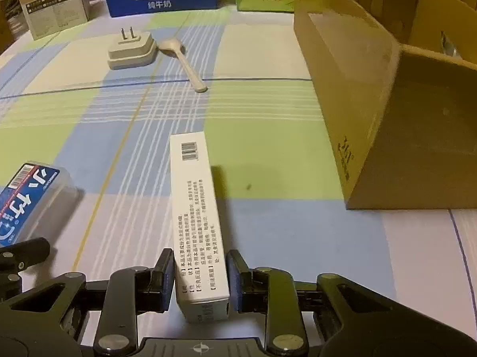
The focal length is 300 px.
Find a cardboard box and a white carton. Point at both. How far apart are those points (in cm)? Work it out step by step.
Cardboard box: pixel (419, 132), depth: about 13.7 cm
White carton: pixel (199, 220), depth: about 14.3 cm
Gap in the image plane: about 13.6 cm
Depth gap = 14.3 - 13.7 = 0.6 cm
Straight-line distance = sqrt(gap in the image plane^2 + depth gap^2) = sqrt(13.6^2 + 0.6^2) = 13.6 cm
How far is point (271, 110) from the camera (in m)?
0.29
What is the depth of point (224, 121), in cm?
28.1
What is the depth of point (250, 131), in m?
0.27
